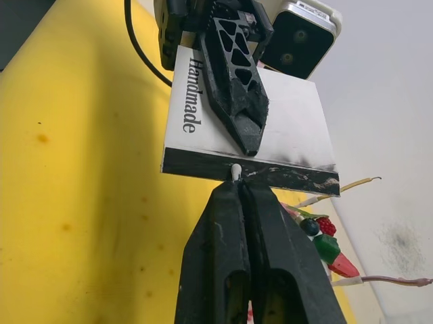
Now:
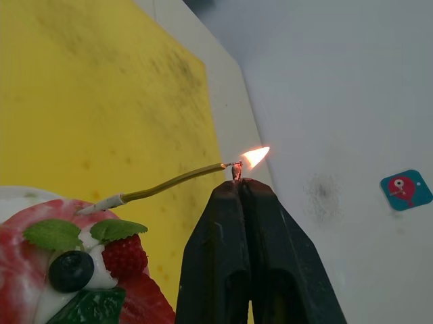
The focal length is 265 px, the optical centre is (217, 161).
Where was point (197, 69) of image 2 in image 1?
hidden
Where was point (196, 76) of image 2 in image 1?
hidden
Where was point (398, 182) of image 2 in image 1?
out of view
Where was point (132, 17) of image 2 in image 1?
hidden
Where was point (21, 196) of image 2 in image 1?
hidden
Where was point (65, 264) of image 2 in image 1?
[307, 222]
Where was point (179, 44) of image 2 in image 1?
hidden
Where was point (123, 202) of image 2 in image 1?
[317, 199]
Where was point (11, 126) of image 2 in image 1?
hidden
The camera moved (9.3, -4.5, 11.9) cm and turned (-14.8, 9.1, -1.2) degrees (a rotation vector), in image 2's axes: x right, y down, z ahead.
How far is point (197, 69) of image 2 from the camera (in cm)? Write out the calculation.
Same point in image 1: hidden, so can't triangulate
Estimated depth ≈ 48.7 cm
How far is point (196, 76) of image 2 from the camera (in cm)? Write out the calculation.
Same point in image 1: hidden, so can't triangulate
Estimated depth ≈ 47.3 cm
